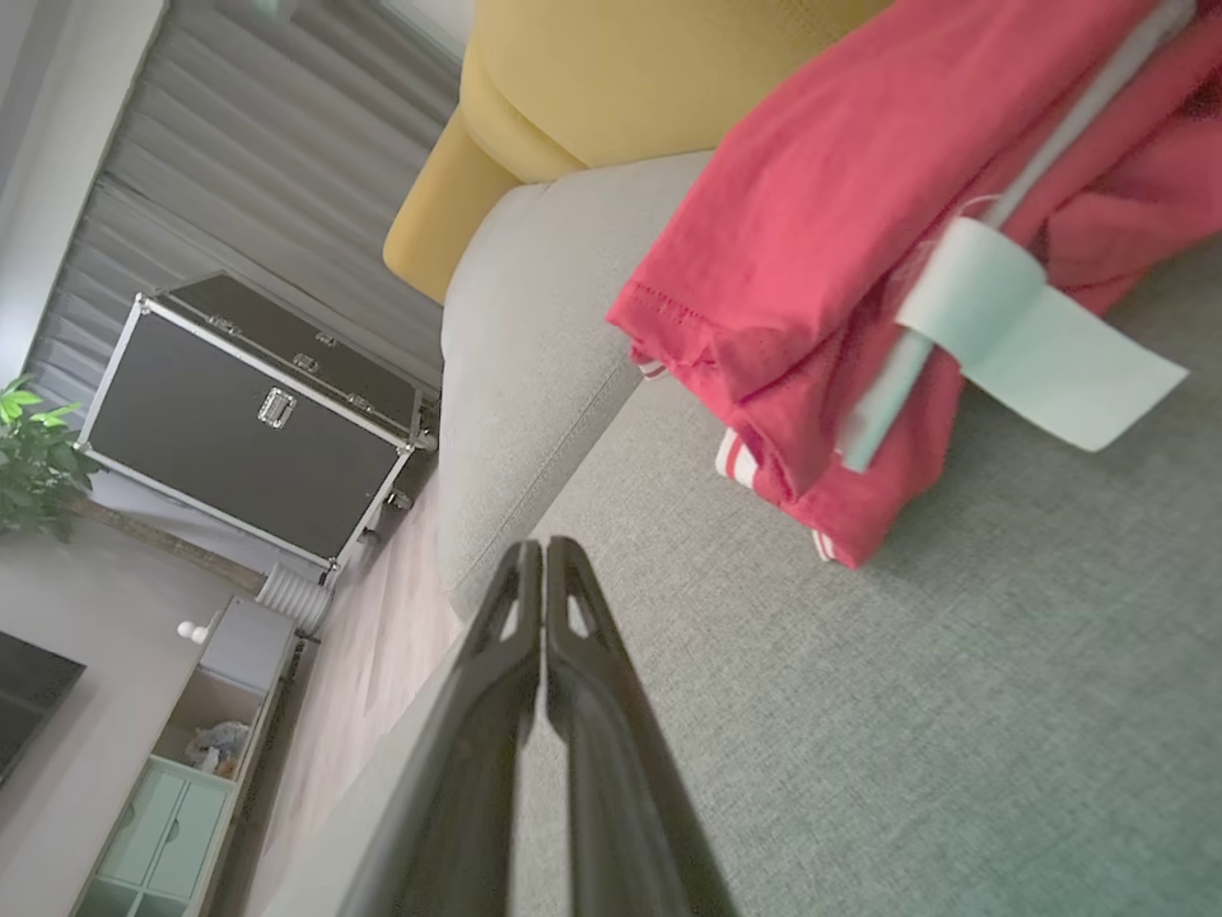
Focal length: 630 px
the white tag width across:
2.6 centimeters.
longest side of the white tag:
5.3 centimeters.
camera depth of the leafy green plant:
279.8 centimeters.
